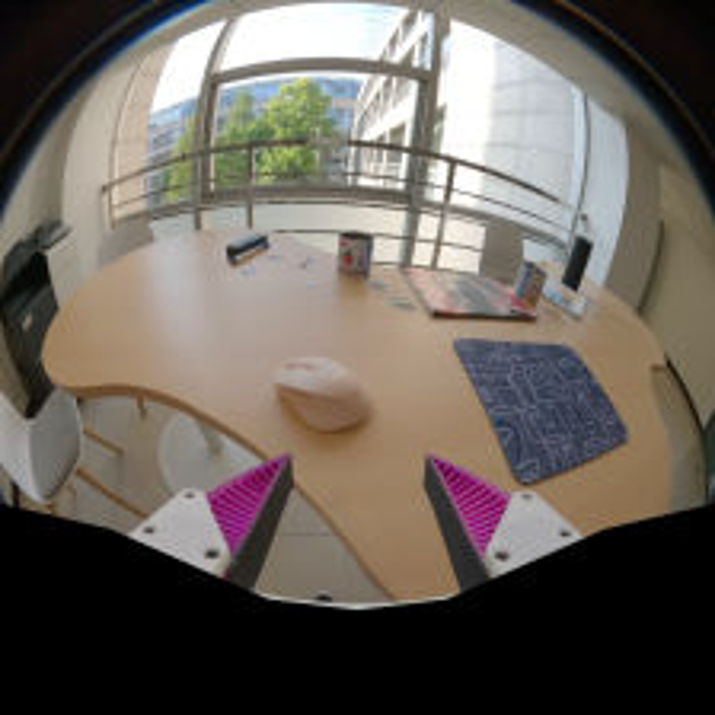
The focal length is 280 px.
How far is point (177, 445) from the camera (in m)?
0.977
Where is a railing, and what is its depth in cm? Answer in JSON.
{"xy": [429, 183], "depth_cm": 156.8}
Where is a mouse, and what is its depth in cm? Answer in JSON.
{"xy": [323, 394], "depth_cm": 26.4}
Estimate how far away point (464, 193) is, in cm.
159.1
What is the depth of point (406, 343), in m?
0.405
